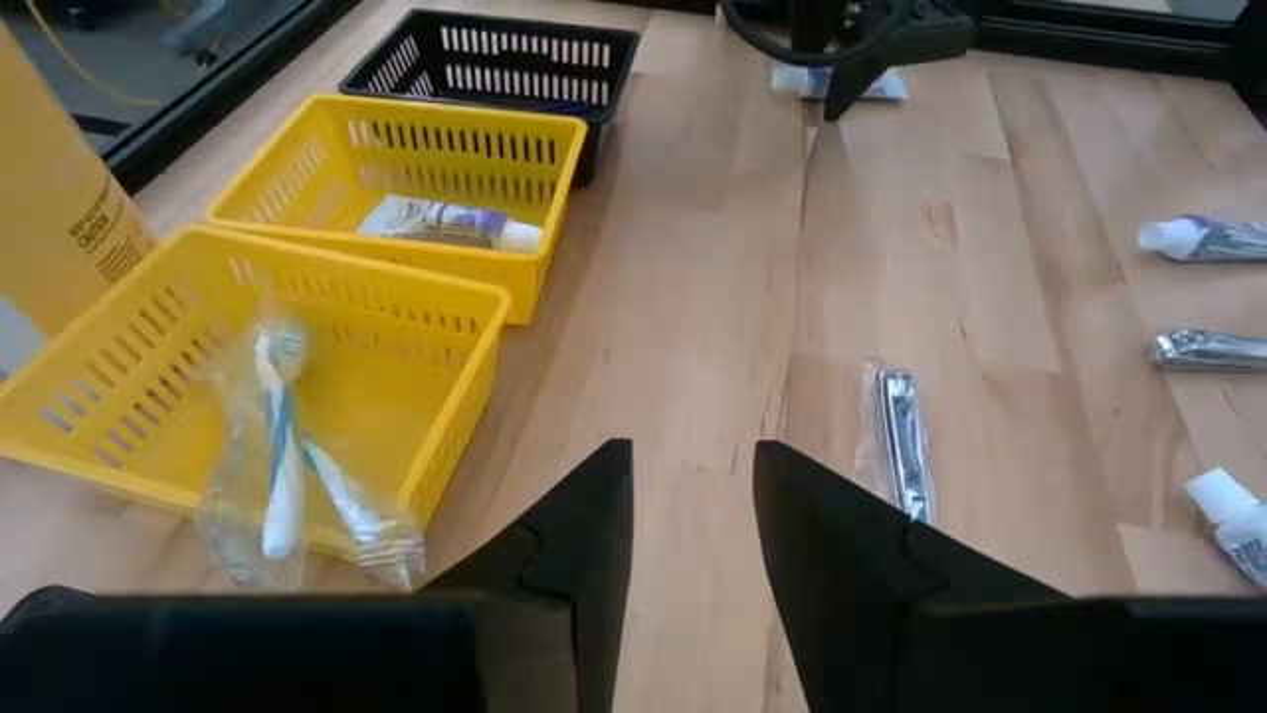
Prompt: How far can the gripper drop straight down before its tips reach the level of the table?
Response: I'd estimate 0.142 metres.

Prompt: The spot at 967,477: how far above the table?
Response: Its height is 0.000 metres.

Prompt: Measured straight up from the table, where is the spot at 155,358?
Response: It's 0.025 metres up.

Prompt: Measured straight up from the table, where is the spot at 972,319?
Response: It's 0.000 metres up.

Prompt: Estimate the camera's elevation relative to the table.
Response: The camera is at 0.239 metres.

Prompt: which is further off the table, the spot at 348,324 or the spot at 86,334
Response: It's the spot at 86,334.

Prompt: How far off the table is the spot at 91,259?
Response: Its height is 0.065 metres.

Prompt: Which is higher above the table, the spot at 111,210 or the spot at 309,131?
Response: It's the spot at 111,210.

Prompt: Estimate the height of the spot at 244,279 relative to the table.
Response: Its height is 0.036 metres.

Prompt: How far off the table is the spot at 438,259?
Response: Its height is 0.052 metres.

